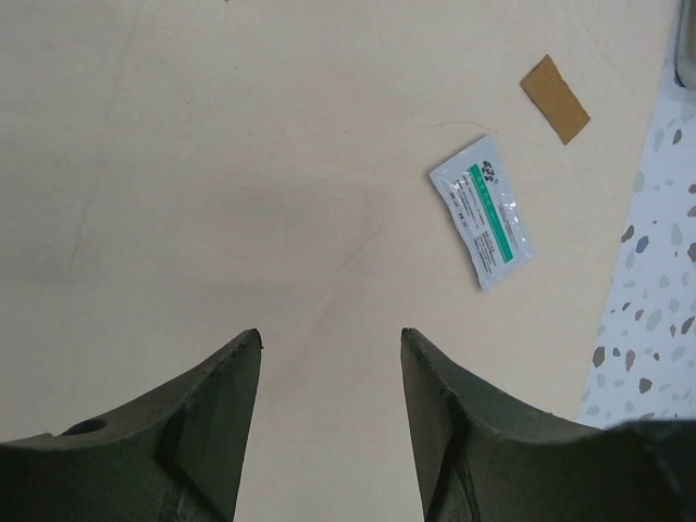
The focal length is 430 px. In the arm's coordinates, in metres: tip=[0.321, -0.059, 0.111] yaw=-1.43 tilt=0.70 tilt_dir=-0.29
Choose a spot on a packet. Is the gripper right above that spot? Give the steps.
Packet: pixel (472, 185)
Going straight down, the gripper lands at: (281, 273)
Gap right in the image ≈ 0.118 m
Gap up in the image ≈ 0.048 m
Image right, in the arm's axes = (cos(yaw), sin(yaw)) = (cos(-1.43), sin(-1.43)) = (0.140, -0.990)
Image up, in the arm's axes = (-sin(yaw), cos(yaw)) = (0.990, 0.140)
Move = gap right × image right + gap up × image up = 0.118 × (0.140, -0.990) + 0.048 × (0.990, 0.140) = (0.064, -0.110) m
New position = tip + move = (0.321, -0.059) + (0.064, -0.110) = (0.385, -0.169) m
Distance to move = √(0.064² + (-0.110)²) = 0.127 m
Lined up (within 0.02 m)? 0.127 ≥ 0.02, so no
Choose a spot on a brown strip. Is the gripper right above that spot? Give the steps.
Brown strip: pixel (545, 86)
Going straight down, the gripper lands at: (281, 273)
Gap right in the image ≈ 0.171 m
Gap up in the image ≈ 0.110 m
Image right, in the arm's axes = (cos(yaw), sin(yaw)) = (cos(-1.43), sin(-1.43)) = (0.140, -0.990)
Image up, in the arm's axes = (-sin(yaw), cos(yaw)) = (0.990, 0.140)
Move = gap right × image right + gap up × image up = 0.171 × (0.140, -0.990) + 0.110 × (0.990, 0.140) = (0.133, -0.154) m
New position = tip + move = (0.321, -0.059) + (0.133, -0.154) = (0.454, -0.213) m
Distance to move = √(0.133² + (-0.154)²) = 0.203 m
Lined up (within 0.02 m)? 0.203 ≥ 0.02, so no
